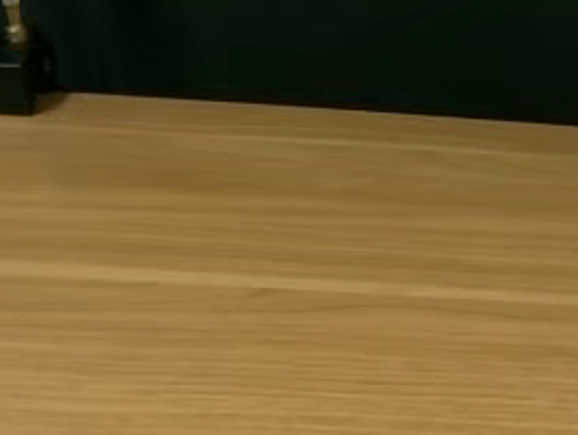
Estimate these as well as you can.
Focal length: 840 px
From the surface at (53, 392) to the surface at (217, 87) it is 428 mm.
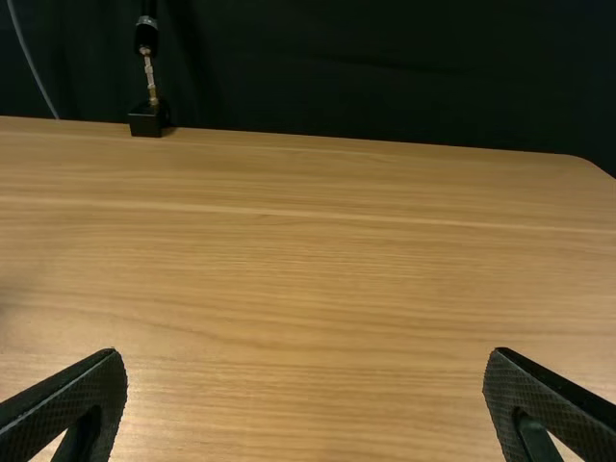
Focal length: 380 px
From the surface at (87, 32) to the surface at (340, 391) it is 713 mm.
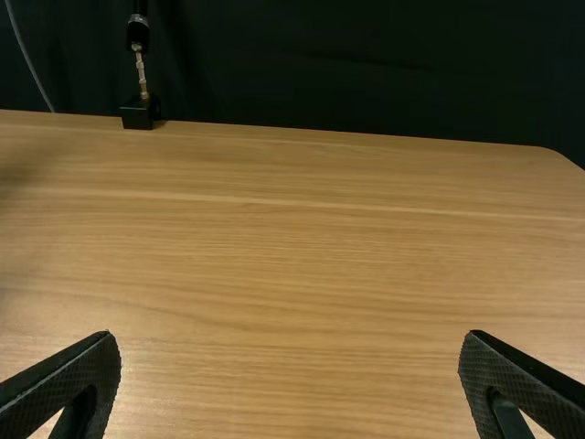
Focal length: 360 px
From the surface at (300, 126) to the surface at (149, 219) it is 413 mm.
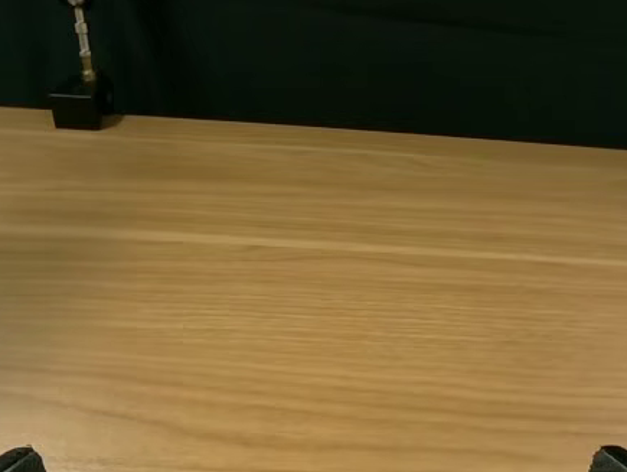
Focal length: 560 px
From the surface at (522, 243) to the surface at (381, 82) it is 318 mm.
